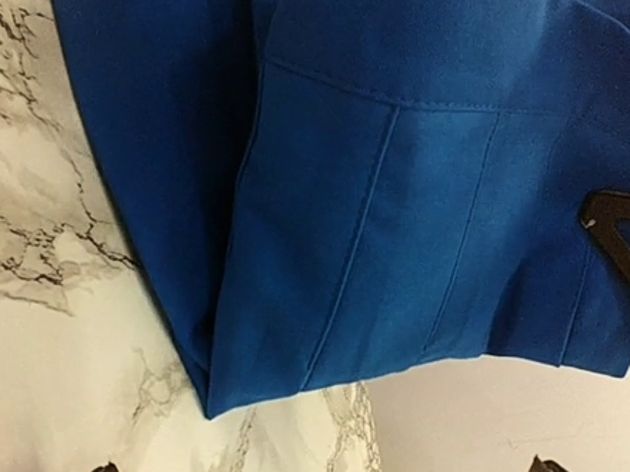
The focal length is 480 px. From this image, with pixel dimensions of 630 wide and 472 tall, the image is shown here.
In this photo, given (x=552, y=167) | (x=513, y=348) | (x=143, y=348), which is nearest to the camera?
(x=143, y=348)

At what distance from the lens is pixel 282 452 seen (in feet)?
0.83

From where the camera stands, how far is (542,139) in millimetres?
167

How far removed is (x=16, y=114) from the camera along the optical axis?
0.374 ft

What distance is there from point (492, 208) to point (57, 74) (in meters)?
0.16

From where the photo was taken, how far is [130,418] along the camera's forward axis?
0.447ft

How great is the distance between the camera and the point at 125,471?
4.95 inches

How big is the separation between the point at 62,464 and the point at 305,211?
10.2cm

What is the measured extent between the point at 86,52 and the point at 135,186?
5.1 cm

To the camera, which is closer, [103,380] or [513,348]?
[103,380]

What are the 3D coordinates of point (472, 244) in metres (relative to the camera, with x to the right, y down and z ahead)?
(0.061, 0.003, 0.180)

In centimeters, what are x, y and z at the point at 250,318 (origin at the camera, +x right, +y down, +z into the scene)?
(-2.3, 2.9, 16.6)

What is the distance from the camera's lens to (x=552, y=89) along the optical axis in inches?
5.95

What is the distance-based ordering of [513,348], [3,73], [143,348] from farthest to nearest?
1. [513,348]
2. [143,348]
3. [3,73]

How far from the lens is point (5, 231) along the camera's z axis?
105mm

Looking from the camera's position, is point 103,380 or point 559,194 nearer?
point 103,380

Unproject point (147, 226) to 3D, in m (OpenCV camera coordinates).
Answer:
(-0.060, -0.004, 0.166)

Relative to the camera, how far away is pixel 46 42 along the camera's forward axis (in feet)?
0.42

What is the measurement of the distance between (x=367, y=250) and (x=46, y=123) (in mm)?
108

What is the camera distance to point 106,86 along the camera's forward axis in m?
0.15

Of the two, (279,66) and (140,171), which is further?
(140,171)

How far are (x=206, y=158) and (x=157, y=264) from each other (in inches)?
1.84

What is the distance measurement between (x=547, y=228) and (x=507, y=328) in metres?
0.06
